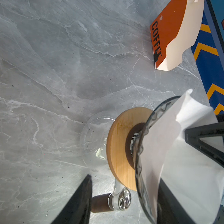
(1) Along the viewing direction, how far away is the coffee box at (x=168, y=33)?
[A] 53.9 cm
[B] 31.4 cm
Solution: B
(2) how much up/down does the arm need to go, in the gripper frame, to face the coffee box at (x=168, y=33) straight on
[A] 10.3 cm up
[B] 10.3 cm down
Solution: A
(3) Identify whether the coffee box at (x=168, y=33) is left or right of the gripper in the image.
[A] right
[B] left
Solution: A
